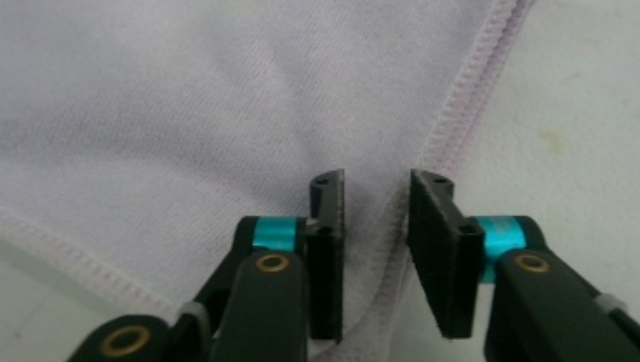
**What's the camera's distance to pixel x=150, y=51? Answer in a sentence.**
The camera sees pixel x=150, y=51 at a depth of 17.4 centimetres.

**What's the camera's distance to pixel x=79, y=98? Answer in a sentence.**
The camera sees pixel x=79, y=98 at a depth of 16.3 centimetres.

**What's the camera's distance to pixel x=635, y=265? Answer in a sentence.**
The camera sees pixel x=635, y=265 at a depth of 10.9 centimetres.

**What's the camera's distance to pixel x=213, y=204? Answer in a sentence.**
The camera sees pixel x=213, y=204 at a depth of 12.9 centimetres.

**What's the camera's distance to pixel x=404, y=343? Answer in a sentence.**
The camera sees pixel x=404, y=343 at a depth of 10.1 centimetres.

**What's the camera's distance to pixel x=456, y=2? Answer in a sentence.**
The camera sees pixel x=456, y=2 at a depth of 16.0 centimetres.

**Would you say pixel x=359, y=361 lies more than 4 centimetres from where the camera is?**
Yes.

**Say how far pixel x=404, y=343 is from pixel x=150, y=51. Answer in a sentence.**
Pixel x=150, y=51 lies at a distance from pixel x=404, y=343 of about 16.0 centimetres.

